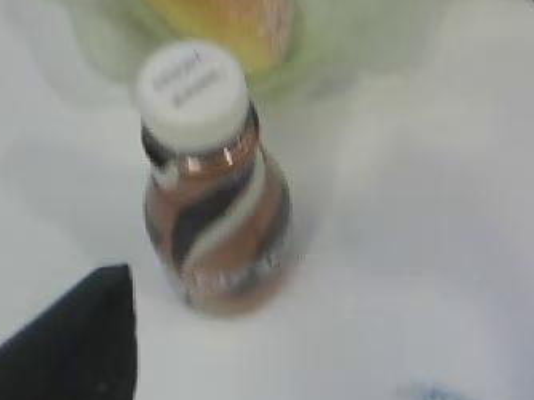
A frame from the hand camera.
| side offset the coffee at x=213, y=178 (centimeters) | left by 4.1 |
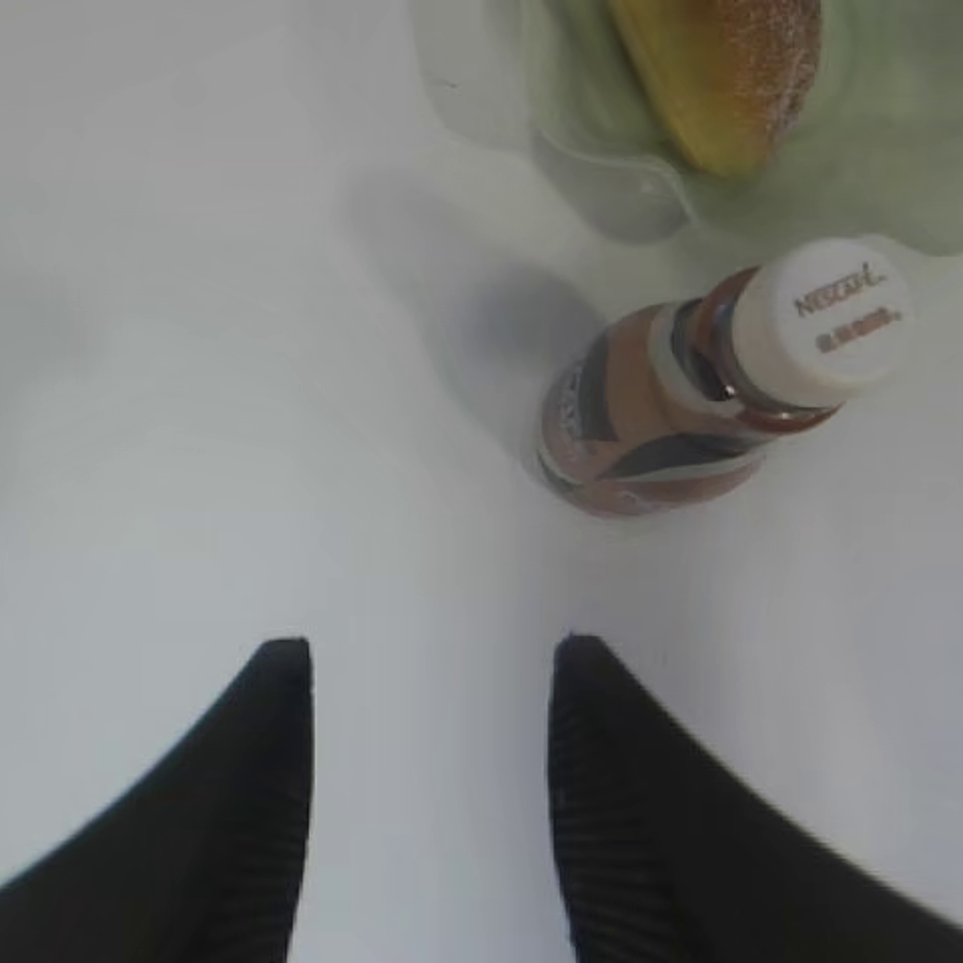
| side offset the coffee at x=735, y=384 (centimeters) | right by 6.7 |
